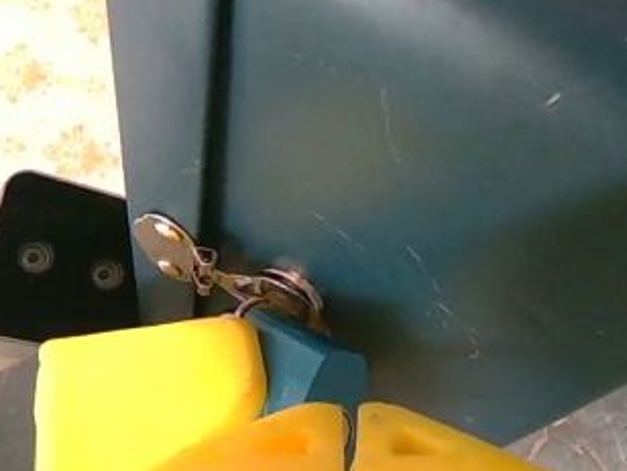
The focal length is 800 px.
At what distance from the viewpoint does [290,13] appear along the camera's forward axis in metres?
0.069

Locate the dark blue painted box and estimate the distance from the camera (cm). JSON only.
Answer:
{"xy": [552, 7], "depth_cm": 6.1}

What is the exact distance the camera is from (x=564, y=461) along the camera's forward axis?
0.248 metres

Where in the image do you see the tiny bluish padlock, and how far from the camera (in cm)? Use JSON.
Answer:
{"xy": [308, 357], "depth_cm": 11.6}

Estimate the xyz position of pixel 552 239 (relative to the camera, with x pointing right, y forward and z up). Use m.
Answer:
(0.024, 0.078, 0.000)

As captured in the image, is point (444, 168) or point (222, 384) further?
point (222, 384)

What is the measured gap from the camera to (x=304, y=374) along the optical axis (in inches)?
4.56

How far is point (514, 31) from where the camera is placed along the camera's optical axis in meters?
0.062

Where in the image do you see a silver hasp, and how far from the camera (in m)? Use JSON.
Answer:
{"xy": [169, 251], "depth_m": 0.137}

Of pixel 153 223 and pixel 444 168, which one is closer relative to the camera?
pixel 444 168

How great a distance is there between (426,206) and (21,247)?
13.6 centimetres

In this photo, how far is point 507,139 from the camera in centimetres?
6.9

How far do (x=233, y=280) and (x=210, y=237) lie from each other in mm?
10

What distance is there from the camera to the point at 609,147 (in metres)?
0.064

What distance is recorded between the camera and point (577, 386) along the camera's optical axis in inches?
4.21

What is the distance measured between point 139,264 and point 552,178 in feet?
0.342

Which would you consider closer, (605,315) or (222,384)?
(605,315)

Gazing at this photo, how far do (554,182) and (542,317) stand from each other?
0.028 meters

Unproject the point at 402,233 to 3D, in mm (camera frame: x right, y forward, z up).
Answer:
(10, 93, 0)

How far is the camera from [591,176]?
2.66 inches
